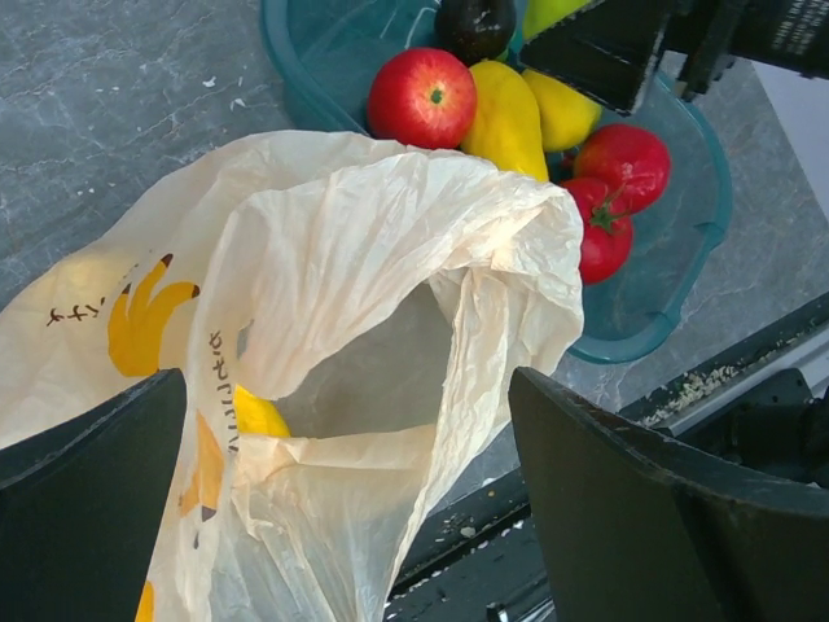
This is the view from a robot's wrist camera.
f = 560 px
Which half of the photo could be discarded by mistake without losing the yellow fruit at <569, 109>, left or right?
Left
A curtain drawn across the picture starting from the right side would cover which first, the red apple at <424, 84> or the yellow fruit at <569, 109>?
The yellow fruit
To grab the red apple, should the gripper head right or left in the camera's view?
Right
